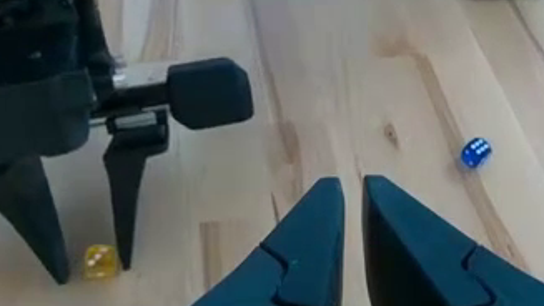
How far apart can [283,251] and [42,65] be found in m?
0.165

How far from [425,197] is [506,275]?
271 millimetres

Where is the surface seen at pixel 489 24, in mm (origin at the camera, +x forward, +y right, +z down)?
(415, 174, -103)

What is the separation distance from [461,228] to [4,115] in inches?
9.66

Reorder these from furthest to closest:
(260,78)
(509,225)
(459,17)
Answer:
(459,17)
(260,78)
(509,225)

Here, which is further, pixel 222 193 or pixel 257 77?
pixel 257 77

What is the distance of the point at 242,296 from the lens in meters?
0.063

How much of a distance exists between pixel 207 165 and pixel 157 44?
11.1 cm

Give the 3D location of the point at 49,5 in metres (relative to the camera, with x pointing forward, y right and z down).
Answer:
(0.228, -0.092, -0.061)

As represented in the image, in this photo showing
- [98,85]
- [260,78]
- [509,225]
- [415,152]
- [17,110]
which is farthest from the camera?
[260,78]

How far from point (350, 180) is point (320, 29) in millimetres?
133

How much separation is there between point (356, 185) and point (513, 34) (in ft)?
0.635

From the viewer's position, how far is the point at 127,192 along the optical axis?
27.7 centimetres

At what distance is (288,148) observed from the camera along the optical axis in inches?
13.65

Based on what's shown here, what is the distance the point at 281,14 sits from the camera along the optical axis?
0.416 m

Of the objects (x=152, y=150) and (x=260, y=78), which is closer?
(x=152, y=150)

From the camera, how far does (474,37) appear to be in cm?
40.6

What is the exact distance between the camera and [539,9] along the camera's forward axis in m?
0.426

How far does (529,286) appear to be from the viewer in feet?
0.206

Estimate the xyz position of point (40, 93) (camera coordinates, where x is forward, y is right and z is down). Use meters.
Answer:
(0.201, -0.083, -0.022)

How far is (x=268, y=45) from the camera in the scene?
1.304 feet

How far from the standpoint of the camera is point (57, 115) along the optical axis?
8.08 inches
